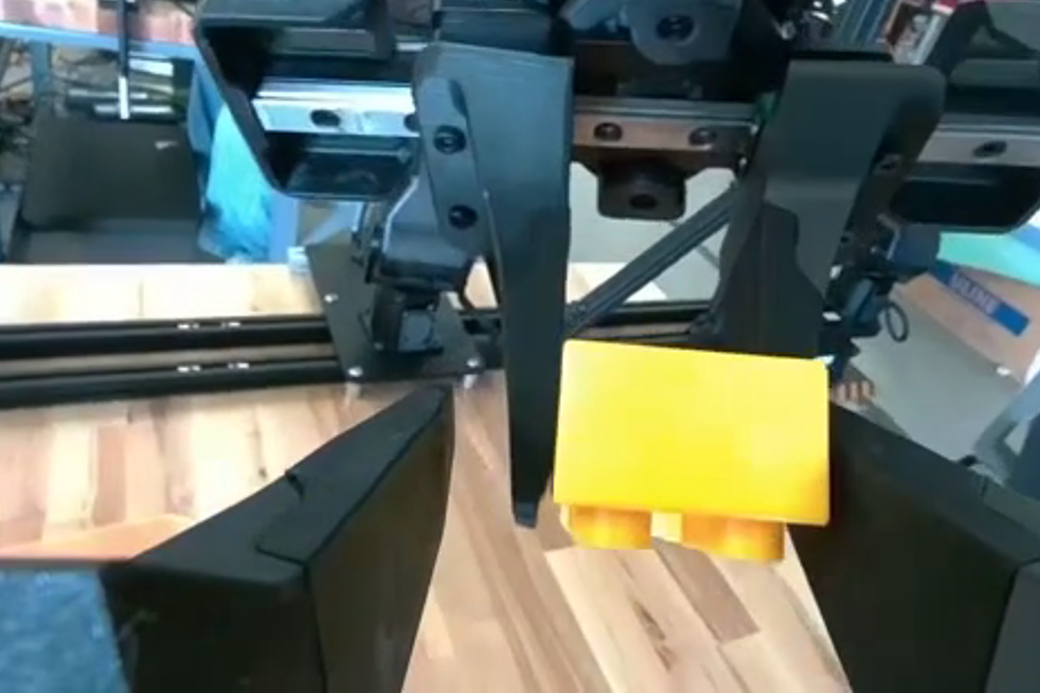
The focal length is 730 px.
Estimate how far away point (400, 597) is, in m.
0.08
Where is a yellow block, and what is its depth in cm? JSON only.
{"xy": [691, 424], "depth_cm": 9.1}
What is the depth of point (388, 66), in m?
0.16
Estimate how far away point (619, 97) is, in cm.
16.5
